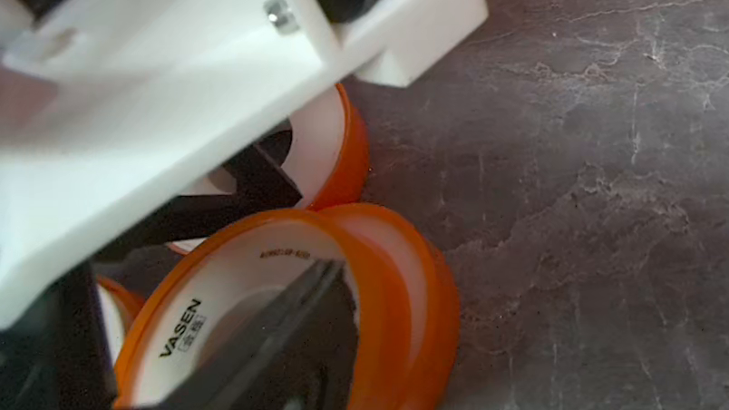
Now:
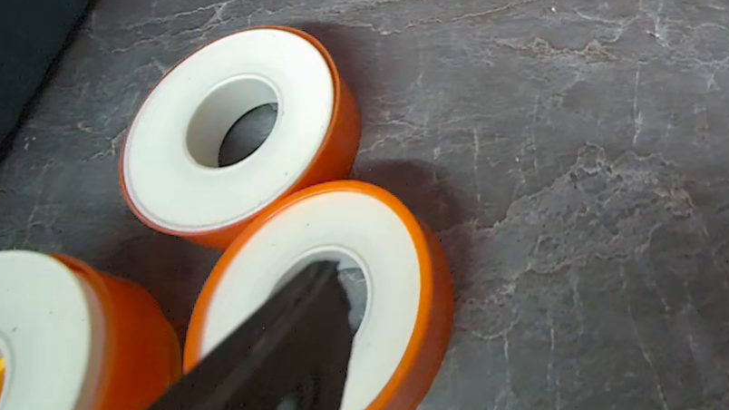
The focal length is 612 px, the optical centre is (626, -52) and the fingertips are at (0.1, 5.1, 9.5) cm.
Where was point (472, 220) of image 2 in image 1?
[478, 240]
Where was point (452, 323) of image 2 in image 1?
[459, 339]
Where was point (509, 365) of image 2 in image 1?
[513, 379]
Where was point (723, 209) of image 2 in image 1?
[718, 225]
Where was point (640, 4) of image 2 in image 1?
[637, 27]
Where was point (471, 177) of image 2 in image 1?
[477, 198]
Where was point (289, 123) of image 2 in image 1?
[303, 148]
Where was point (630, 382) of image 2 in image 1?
[630, 394]
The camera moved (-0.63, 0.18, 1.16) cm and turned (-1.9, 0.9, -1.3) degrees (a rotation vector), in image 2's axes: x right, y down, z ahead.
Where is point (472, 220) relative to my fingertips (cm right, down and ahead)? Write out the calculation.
Match in image 1: (478, 240)
Lens distortion: small
Without the rotation = (478, 240) rotated by (1.9, -0.9, 1.3) degrees = (464, 213)
Parallax in x = 464 - 472 = -8 px, too small to triangulate
Estimated depth ≈ 22.1 cm
Right of the camera ≈ -5.6 cm
Down from the camera ≈ 9.2 cm
From the fingertips = (right, down, depth) - fingertips = (-5.6, 9.2, 22.1) - (0.1, 5.1, 9.5) = (-5.7, 4.1, 12.6) cm
Would closing now pinch that exact spot? no
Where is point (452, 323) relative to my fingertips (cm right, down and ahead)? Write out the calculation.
Match in image 1: (459, 339)
Lens distortion: small, but non-square pixels can throw off triangulation
Estimated depth ≈ 20.2 cm
Right of the camera ≈ -5.7 cm
Down from the camera ≈ 11.5 cm
From the fingertips = (right, down, depth) - fingertips = (-5.7, 11.5, 20.2) - (0.1, 5.1, 9.5) = (-5.8, 6.4, 10.7) cm
Would closing now pinch that exact spot? no
